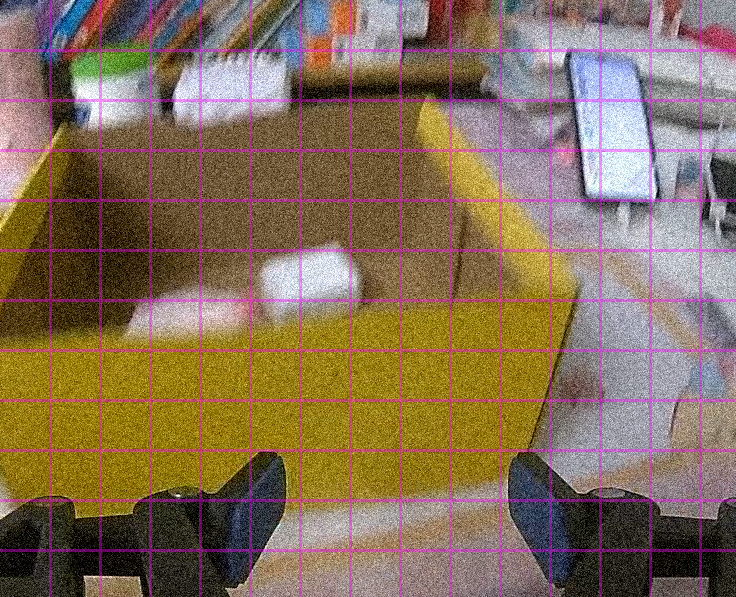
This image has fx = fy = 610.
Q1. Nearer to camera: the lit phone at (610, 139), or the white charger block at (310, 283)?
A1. The white charger block.

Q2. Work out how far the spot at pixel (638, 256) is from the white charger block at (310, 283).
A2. 26.9 centimetres.

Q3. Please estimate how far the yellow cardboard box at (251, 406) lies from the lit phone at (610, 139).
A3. 43.1 centimetres.

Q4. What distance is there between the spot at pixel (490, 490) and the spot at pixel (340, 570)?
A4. 8.4 centimetres.

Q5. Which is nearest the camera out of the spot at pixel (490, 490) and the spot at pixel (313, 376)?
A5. The spot at pixel (313, 376).

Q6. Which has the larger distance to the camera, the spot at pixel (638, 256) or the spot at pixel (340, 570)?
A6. The spot at pixel (638, 256).

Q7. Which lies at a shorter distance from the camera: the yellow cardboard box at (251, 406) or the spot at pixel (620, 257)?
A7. The yellow cardboard box at (251, 406).

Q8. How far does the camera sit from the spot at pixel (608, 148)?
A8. 51.2 centimetres.

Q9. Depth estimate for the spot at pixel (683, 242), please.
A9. 47.5 centimetres.

